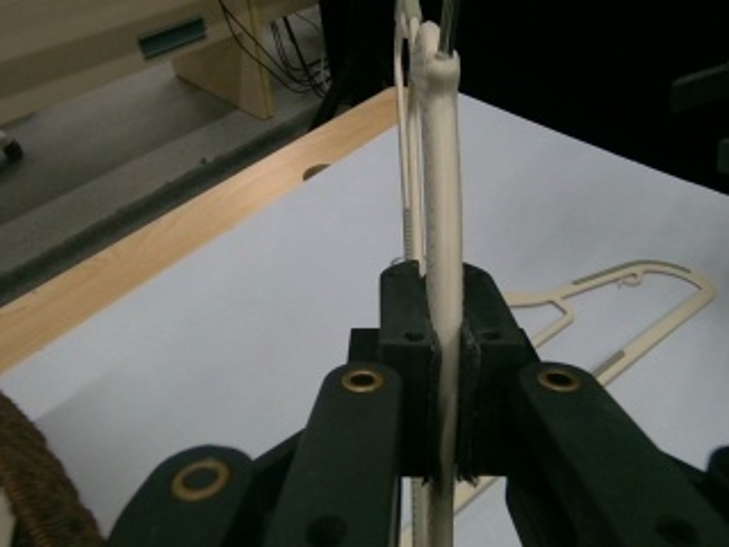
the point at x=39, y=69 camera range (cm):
122.5
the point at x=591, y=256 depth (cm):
47.9
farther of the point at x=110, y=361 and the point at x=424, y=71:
point at x=110, y=361
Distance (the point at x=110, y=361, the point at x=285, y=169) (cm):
30.9
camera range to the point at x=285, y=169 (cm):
61.8
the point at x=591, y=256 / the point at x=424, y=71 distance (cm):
44.9
